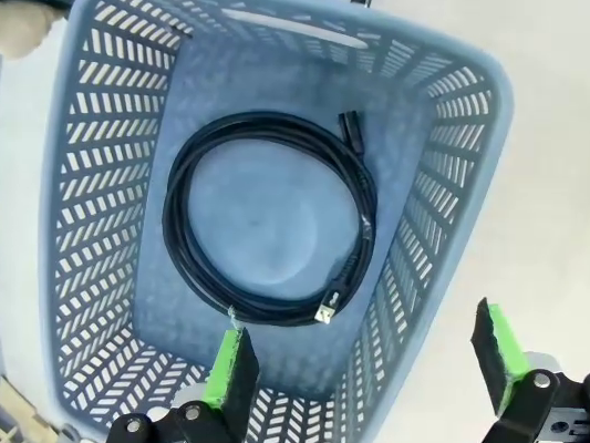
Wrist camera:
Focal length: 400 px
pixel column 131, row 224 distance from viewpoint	30.8 cm
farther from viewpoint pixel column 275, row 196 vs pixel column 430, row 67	pixel column 275, row 196
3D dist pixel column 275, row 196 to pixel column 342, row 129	7.2 cm
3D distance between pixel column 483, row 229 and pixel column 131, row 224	28.1 cm
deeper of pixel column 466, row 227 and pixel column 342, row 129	pixel column 342, row 129
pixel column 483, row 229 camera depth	29.3 cm
